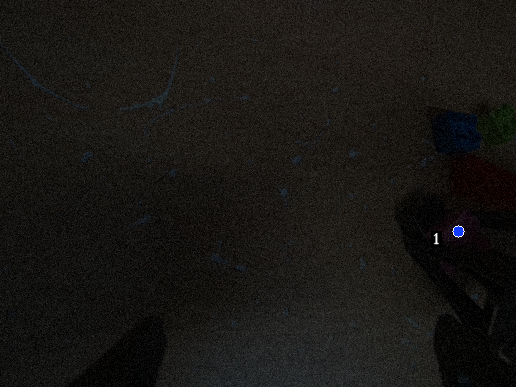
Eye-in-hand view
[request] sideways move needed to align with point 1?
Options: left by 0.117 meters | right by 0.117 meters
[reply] right by 0.117 meters
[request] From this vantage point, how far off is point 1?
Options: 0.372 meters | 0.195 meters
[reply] 0.195 meters
